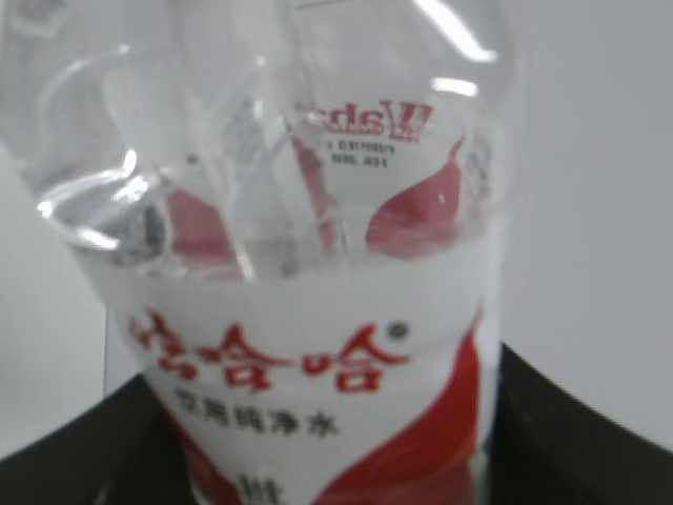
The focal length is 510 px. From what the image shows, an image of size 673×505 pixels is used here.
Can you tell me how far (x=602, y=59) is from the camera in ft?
1.003

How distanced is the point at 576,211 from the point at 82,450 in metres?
0.296

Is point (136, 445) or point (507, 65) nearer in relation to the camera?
point (136, 445)

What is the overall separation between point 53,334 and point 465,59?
1.026 feet

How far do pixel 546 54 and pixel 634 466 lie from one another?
295 mm

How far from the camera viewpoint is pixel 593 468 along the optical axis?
2.42 inches

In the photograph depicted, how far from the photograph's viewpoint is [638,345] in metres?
0.294

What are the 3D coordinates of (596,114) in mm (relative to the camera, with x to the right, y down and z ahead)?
(152, -70, 306)

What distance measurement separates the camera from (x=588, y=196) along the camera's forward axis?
1.000ft

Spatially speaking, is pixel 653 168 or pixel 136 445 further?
pixel 653 168

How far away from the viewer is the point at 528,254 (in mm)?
304

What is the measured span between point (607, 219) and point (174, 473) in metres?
0.291

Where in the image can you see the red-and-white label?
(326, 368)

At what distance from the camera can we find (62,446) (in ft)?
0.227

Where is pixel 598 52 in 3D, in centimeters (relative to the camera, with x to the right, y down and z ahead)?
(15.3, -10.7, 30.6)

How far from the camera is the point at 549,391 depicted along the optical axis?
83mm

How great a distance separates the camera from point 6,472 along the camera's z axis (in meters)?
0.062

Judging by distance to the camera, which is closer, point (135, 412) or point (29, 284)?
point (135, 412)
